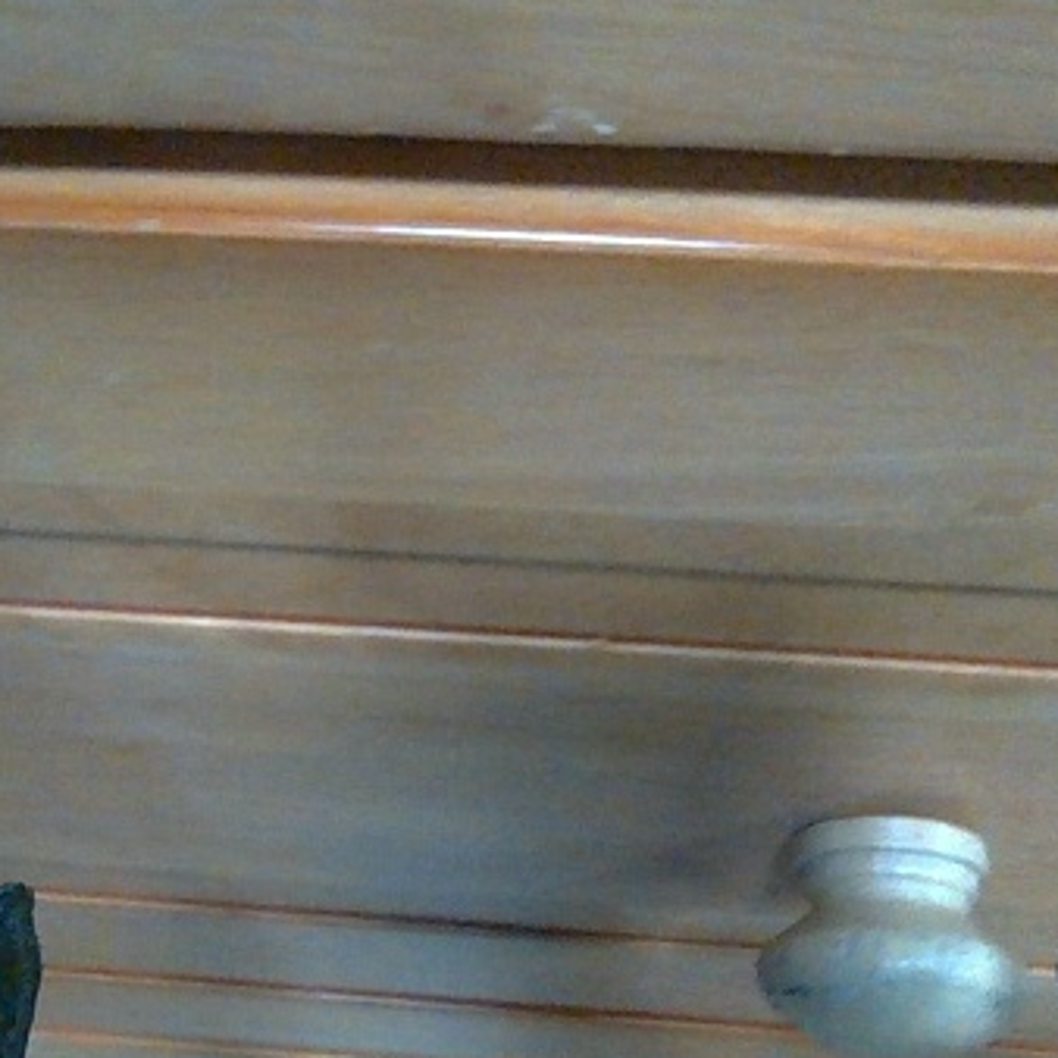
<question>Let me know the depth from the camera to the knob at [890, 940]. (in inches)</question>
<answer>4.3 in</answer>
